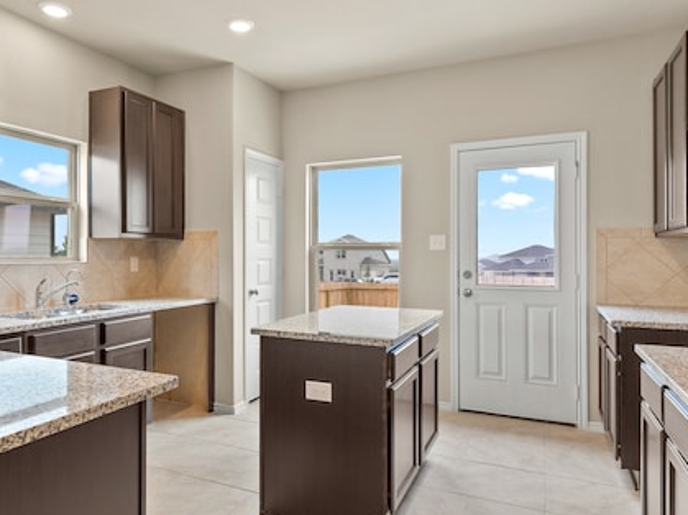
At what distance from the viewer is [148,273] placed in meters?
4.24

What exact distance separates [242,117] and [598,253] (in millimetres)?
2862

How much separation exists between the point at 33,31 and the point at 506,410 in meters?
4.26

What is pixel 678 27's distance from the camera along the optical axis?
12.1 ft

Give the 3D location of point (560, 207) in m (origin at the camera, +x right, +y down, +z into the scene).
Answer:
(1.57, -0.36, 3.95)

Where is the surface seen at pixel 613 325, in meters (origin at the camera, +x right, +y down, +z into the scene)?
(1.48, 0.38, 3.01)

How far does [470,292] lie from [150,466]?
2.61 metres

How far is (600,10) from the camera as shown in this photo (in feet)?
11.2

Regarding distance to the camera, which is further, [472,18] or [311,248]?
[311,248]

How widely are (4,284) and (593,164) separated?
4.05 m

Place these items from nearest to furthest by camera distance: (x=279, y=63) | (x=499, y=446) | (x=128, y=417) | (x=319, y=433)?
(x=128, y=417)
(x=319, y=433)
(x=499, y=446)
(x=279, y=63)

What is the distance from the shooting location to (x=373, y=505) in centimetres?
220

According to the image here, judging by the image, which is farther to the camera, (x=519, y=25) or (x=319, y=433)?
(x=519, y=25)

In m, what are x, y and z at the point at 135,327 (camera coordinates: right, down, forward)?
(-1.37, 0.46, 3.27)

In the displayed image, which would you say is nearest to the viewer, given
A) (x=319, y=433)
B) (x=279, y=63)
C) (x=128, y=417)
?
(x=128, y=417)

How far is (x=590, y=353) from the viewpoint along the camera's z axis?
152 inches

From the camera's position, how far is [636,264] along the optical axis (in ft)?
12.3

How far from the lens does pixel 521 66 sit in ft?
13.3

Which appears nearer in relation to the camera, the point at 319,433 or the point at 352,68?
the point at 319,433

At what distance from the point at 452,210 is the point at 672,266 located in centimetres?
149

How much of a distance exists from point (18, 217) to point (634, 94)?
14.0 feet

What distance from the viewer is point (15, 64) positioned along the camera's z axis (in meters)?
3.12

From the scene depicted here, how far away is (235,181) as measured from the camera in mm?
4069
